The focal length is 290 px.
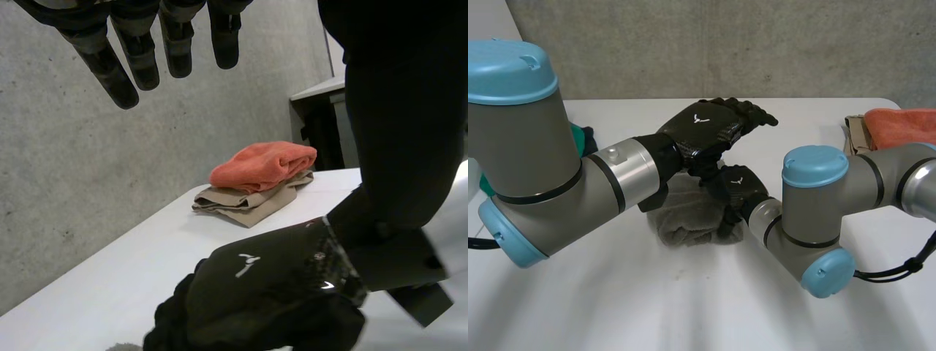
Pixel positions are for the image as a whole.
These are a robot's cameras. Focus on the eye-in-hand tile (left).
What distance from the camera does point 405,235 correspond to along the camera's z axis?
0.490 ft

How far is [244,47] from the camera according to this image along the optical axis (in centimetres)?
121.8

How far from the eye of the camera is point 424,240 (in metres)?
0.147

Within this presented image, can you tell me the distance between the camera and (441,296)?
17.2 centimetres

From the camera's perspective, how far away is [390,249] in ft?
0.496

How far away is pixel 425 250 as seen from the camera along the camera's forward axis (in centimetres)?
14.8

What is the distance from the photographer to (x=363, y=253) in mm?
154
